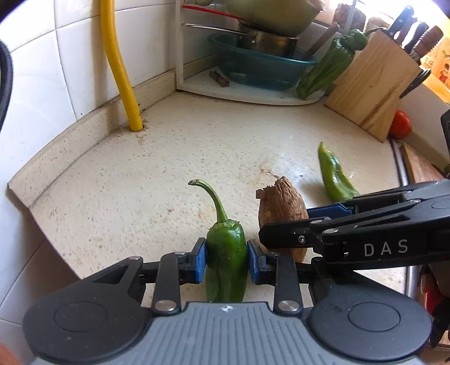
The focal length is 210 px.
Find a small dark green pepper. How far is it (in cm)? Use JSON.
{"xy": [226, 261], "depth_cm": 12.4}
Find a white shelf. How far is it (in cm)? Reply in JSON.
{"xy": [253, 93], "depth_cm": 34.2}
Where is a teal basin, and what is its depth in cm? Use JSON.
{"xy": [261, 70], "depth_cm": 31.9}
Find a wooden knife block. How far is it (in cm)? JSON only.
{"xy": [371, 84], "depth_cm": 29.5}
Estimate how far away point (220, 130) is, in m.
0.282
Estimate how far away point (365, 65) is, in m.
0.279
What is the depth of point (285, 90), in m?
0.369
